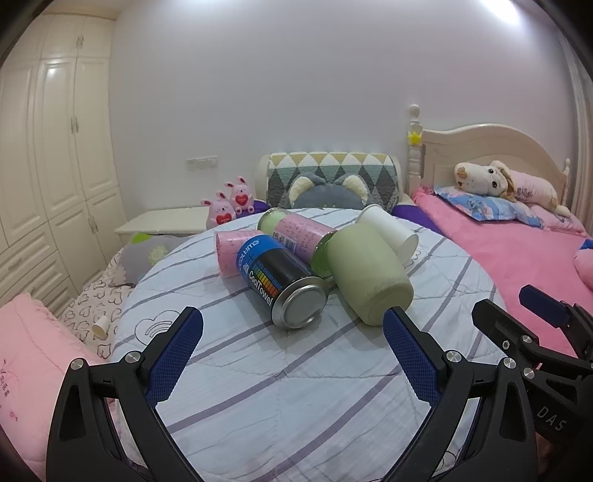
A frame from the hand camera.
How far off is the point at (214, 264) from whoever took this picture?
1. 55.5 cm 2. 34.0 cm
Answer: 2
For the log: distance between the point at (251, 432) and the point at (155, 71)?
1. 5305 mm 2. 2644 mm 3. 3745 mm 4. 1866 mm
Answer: 4
